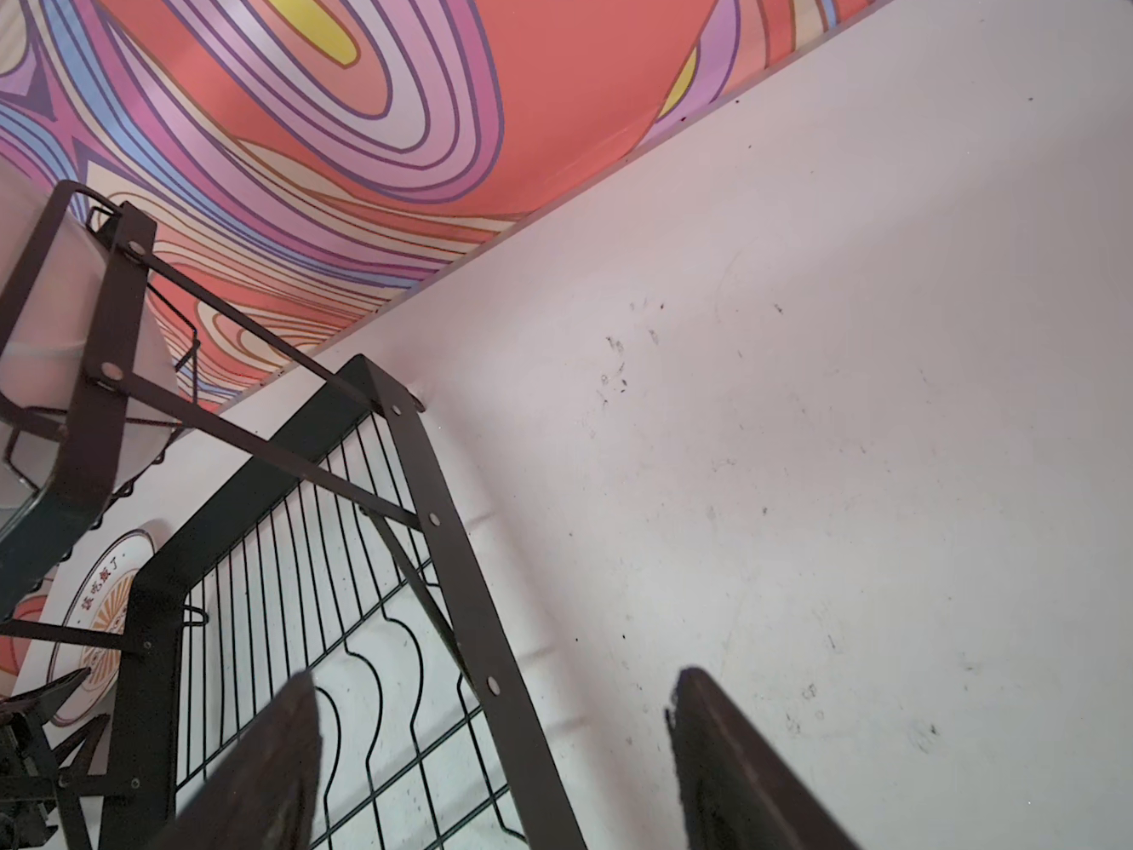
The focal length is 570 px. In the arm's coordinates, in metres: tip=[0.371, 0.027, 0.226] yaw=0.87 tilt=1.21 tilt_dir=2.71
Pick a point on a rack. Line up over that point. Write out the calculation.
Rack: pixel (471, 573)
Where the gripper would land: (775, 786)
Gap right in the image ≈ -0.126 m
Gap up in the image ≈ 0.098 m
Image right, in the arm's axes = (cos(yaw), sin(yaw)) = (cos(0.87), sin(0.87)) = (0.645, 0.764)
Image up, in the arm's axes = (-sin(yaw), cos(yaw)) = (-0.764, 0.645)
Move = gap right * image right + gap up * image up = -0.126 * (0.645, 0.764) + 0.098 * (-0.764, 0.645) = (-0.156, -0.033) m
Target = tip + move = (0.371, 0.027) + (-0.156, -0.033) = (0.215, -0.006) m
Distance to move = sqrt((-0.156)^2 + (-0.033)^2) = 0.159 m
Already lined up (within 0.02 m)? 0.159 >= 0.02, so no
